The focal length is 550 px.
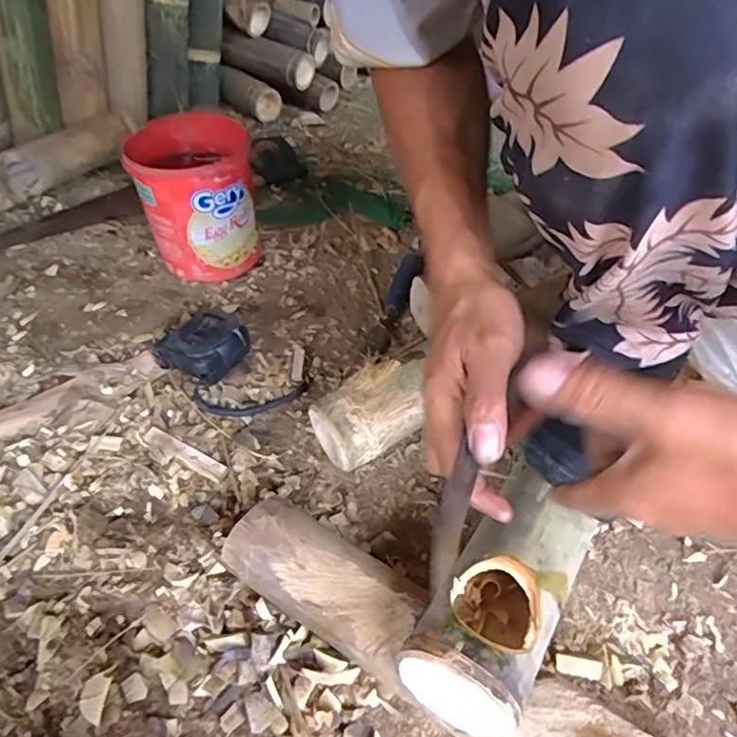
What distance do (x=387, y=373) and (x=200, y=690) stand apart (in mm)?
284

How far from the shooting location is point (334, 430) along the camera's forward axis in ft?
1.543

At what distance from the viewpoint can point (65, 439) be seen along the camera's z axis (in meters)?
0.518

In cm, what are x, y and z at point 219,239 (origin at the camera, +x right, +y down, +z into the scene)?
(-17.9, -15.5, 65.7)

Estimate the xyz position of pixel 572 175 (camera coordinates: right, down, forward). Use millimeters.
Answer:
(79, -75, 216)

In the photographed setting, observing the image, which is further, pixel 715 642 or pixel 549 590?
pixel 715 642

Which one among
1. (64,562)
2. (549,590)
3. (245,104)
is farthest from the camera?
(245,104)

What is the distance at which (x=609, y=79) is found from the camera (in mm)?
171

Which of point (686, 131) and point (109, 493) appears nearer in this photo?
point (686, 131)

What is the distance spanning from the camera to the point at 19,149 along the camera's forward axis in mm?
774

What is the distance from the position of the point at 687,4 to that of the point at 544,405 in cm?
15.2

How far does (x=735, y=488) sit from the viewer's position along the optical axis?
214mm

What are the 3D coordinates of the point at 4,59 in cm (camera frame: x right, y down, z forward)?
(-50.0, -42.4, 74.8)

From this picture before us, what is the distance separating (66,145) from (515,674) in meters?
0.903

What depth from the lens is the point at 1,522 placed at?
463mm

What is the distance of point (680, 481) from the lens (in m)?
0.227

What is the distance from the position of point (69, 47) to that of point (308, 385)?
25.55 inches

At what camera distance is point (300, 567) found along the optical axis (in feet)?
1.338

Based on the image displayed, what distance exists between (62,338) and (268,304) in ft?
0.774

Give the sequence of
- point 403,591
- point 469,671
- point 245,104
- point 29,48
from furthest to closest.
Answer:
point 245,104 > point 29,48 > point 403,591 > point 469,671

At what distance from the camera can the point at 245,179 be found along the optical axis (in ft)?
2.091

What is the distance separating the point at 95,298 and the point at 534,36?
616mm

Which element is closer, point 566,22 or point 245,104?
point 566,22
